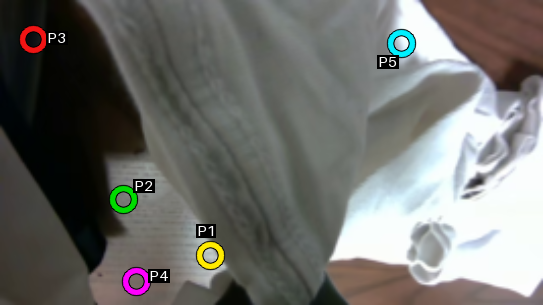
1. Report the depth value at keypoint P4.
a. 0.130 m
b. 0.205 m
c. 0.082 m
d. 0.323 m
b. 0.205 m
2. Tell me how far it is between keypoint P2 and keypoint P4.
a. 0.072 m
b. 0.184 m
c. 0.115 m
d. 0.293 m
a. 0.072 m
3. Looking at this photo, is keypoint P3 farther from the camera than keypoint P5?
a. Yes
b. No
b. No
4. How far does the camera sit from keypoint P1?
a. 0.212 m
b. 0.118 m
a. 0.212 m
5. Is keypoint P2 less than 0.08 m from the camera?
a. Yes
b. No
b. No
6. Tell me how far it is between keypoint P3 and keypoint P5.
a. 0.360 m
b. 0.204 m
b. 0.204 m
